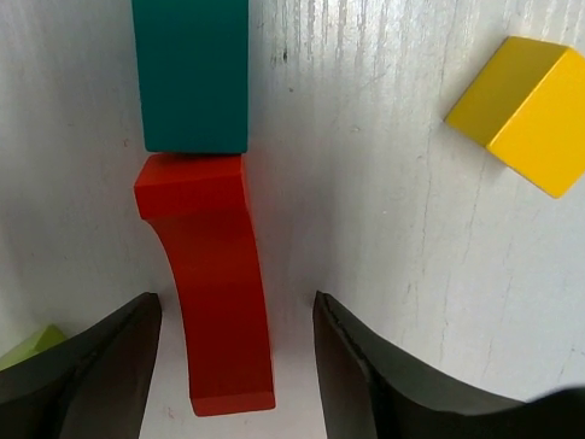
<question>How far off is the red bar @ [214, 280] from whoever took this picture?
Options: 12.6 centimeters | 8.1 centimeters</question>
<answer>12.6 centimeters</answer>
<question>What's the distance to the teal bar @ [189, 51] from the camera position?
Options: 6.6 centimeters | 4.1 centimeters | 10.5 centimeters</question>
<answer>10.5 centimeters</answer>
<question>Estimate the distance between the camera and the spot at pixel [393, 4].
Options: 11.8 centimeters | 20.8 centimeters</question>
<answer>11.8 centimeters</answer>
<question>Estimate the distance between the camera and the yellow cube @ [542, 113].
Options: 10.8 centimeters | 4.9 centimeters</question>
<answer>10.8 centimeters</answer>
<question>Could you figure out which of the spot at pixel [562, 15] and the spot at pixel [349, 353] is farther away?
Options: the spot at pixel [562, 15] | the spot at pixel [349, 353]</question>
<answer>the spot at pixel [562, 15]</answer>
<question>How far is the red bar @ [214, 280] to the teal bar @ [189, 51]?
Options: 5.8 centimeters | 2.7 centimeters</question>
<answer>5.8 centimeters</answer>
